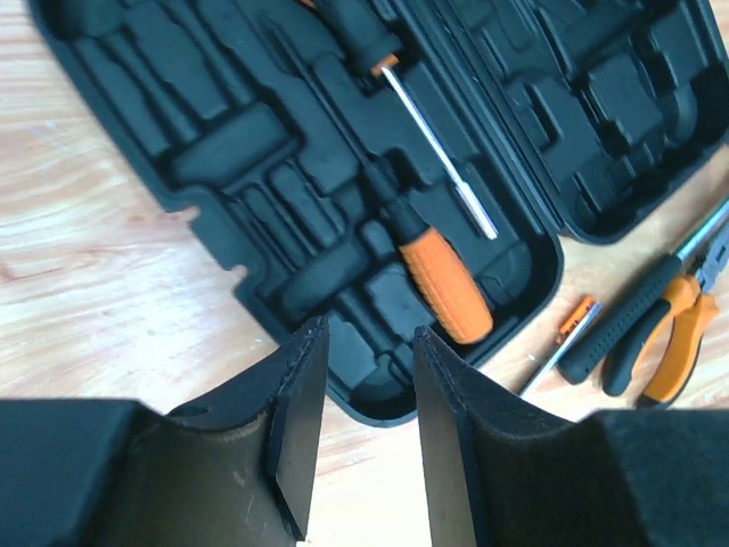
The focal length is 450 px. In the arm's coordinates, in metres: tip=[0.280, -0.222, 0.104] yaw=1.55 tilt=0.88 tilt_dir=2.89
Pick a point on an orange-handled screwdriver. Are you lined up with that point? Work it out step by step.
Orange-handled screwdriver: pixel (441, 276)
Where the gripper would land, going straight down: (332, 311)
Offset right in the image ~ 0.052 m
Offset up in the image ~ 0.018 m
Image right, in the arm's axes = (cos(yaw), sin(yaw)) = (cos(1.55), sin(1.55)) = (0.021, 1.000)
Image up, in the arm's axes = (-sin(yaw), cos(yaw)) = (-1.000, 0.021)
Move = offset right * image right + offset up * image up = 0.052 * (0.021, 1.000) + 0.018 * (-1.000, 0.021) = (-0.017, 0.052) m
New position = tip + move = (0.280, -0.222) + (-0.017, 0.052) = (0.263, -0.170) m
Distance to move = sqrt((-0.017)**2 + 0.052**2) = 0.055 m
Lined up (within 0.02 m)? 0.055 >= 0.02, so no
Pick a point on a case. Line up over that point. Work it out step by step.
Case: pixel (575, 111)
Where the gripper would land, going straight down: (332, 311)
Offset right in the image ~ 0.128 m
Offset up in the image ~ 0.109 m
Image right, in the arm's axes = (cos(yaw), sin(yaw)) = (cos(1.55), sin(1.55)) = (0.021, 1.000)
Image up, in the arm's axes = (-sin(yaw), cos(yaw)) = (-1.000, 0.021)
Move = offset right * image right + offset up * image up = 0.128 * (0.021, 1.000) + 0.109 * (-1.000, 0.021) = (-0.106, 0.130) m
New position = tip + move = (0.280, -0.222) + (-0.106, 0.130) = (0.174, -0.092) m
Distance to move = sqrt((-0.106)**2 + 0.130**2) = 0.168 m
Lined up before moving (within 0.02 m)? 0.168 >= 0.02, so no
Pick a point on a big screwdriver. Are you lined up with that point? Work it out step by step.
Big screwdriver: pixel (373, 48)
Where the gripper would land, going straight down: (332, 311)
Offset right in the image ~ 0.013 m
Offset up in the image ~ 0.123 m
Image right, in the arm's axes = (cos(yaw), sin(yaw)) = (cos(1.55), sin(1.55)) = (0.021, 1.000)
Image up, in the arm's axes = (-sin(yaw), cos(yaw)) = (-1.000, 0.021)
Move = offset right * image right + offset up * image up = 0.013 * (0.021, 1.000) + 0.123 * (-1.000, 0.021) = (-0.123, 0.016) m
New position = tip + move = (0.280, -0.222) + (-0.123, 0.016) = (0.157, -0.206) m
Distance to move = sqrt((-0.123)**2 + 0.016**2) = 0.124 m
Lined up (within 0.02 m)? 0.124 >= 0.02, so no
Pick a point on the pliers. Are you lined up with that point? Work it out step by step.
Pliers: pixel (687, 304)
Where the gripper would land, going straight down: (332, 311)
Offset right in the image ~ 0.230 m
Offset up in the image ~ 0.002 m
Image right, in the arm's axes = (cos(yaw), sin(yaw)) = (cos(1.55), sin(1.55)) = (0.021, 1.000)
Image up, in the arm's axes = (-sin(yaw), cos(yaw)) = (-1.000, 0.021)
Move = offset right * image right + offset up * image up = 0.230 * (0.021, 1.000) + 0.002 * (-1.000, 0.021) = (0.003, 0.230) m
New position = tip + move = (0.280, -0.222) + (0.003, 0.230) = (0.283, 0.008) m
Distance to move = sqrt(0.003**2 + 0.230**2) = 0.230 m
Lined up (within 0.02 m)? 0.230 >= 0.02, so no
